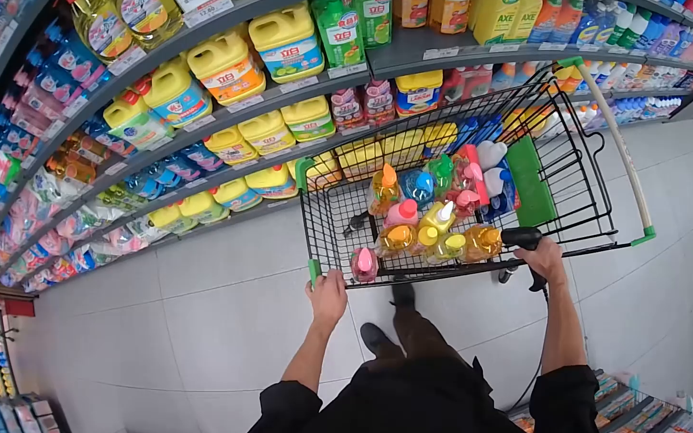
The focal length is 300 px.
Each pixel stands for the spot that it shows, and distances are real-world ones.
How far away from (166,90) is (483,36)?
87.6 centimetres

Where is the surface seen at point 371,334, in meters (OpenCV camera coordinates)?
(0.110, 0.569, 1.337)

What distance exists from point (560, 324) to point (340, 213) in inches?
30.70

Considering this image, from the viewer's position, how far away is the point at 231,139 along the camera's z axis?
0.924 meters

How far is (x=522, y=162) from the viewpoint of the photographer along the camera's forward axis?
767 mm

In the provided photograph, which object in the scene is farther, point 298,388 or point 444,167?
point 444,167

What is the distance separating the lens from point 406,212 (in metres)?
0.773

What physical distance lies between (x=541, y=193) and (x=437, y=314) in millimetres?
946

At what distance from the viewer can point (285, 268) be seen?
5.122 ft

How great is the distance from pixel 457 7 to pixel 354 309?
1398 millimetres

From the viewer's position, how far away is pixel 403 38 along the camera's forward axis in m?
0.772

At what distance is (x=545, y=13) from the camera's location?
1.763ft

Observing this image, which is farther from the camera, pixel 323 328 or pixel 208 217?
pixel 208 217

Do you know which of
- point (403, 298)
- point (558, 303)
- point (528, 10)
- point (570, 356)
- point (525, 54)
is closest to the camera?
point (570, 356)

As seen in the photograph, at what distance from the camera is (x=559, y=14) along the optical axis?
53.3cm

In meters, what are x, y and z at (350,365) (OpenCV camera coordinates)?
(0.005, 0.729, 1.321)

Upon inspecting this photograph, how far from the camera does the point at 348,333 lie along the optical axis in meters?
1.393

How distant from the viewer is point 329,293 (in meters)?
0.624

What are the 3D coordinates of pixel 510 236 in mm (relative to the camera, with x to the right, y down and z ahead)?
(366, 44, 590)

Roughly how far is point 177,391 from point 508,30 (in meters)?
2.455

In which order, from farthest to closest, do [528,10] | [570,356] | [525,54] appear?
[525,54] > [528,10] > [570,356]

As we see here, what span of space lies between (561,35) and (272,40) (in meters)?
0.863

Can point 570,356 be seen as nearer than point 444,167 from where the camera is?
Yes
